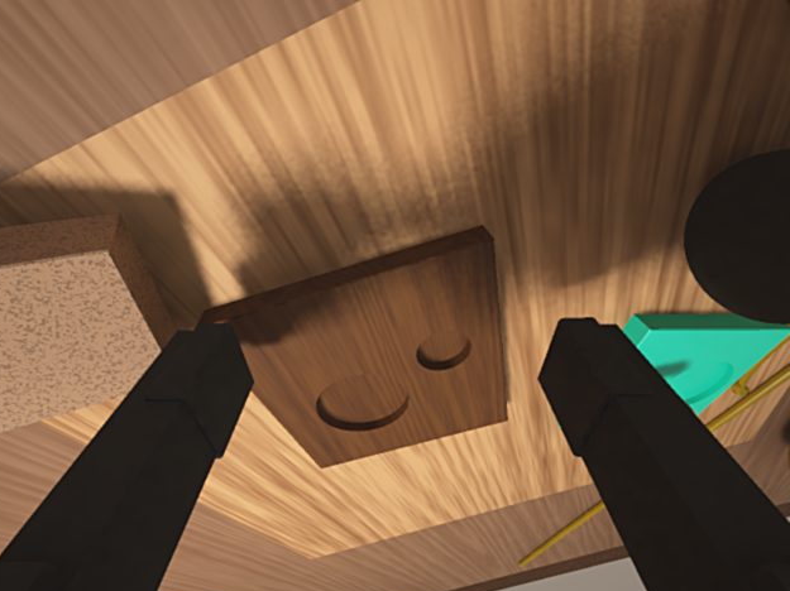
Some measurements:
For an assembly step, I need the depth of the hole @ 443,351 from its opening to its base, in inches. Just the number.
0.2
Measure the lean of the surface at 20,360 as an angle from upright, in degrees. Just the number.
70
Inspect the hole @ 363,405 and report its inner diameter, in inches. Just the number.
1.6
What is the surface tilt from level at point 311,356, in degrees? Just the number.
0
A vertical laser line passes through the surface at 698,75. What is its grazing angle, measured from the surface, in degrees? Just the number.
90
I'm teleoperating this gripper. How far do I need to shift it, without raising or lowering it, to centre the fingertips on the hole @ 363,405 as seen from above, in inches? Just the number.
2.1
